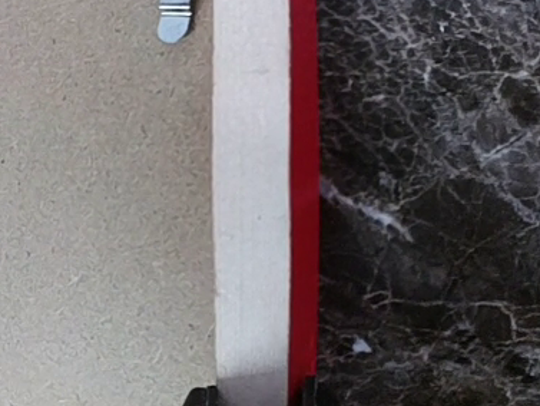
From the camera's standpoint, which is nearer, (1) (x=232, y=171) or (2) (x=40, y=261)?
(1) (x=232, y=171)

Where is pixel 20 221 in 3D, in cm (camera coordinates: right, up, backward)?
(-7.0, -0.6, -12.6)

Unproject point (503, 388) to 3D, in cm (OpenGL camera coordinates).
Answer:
(5.0, -4.1, -9.3)

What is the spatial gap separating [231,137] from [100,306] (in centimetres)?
6.0

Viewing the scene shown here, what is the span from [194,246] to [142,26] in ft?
0.178

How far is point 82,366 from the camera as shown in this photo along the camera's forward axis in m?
0.122

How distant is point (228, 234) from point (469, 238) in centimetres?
4.9

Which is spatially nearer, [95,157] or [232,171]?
[232,171]

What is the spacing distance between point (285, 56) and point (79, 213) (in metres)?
0.068

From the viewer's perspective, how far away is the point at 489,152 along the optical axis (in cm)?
9.3

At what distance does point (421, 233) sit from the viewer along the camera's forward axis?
0.099 meters

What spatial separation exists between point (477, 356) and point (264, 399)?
4.5cm

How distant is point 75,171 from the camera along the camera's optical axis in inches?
4.68

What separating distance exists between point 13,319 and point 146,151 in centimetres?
6.8

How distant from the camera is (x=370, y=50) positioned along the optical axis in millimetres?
100

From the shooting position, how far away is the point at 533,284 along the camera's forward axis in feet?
0.298

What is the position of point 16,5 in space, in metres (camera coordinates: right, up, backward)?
(-0.075, 0.057, -0.123)

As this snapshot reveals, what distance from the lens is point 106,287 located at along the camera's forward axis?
0.386 feet

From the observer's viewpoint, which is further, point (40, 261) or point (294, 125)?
point (40, 261)

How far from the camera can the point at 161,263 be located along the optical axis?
112 mm

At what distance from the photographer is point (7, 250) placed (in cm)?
12.8
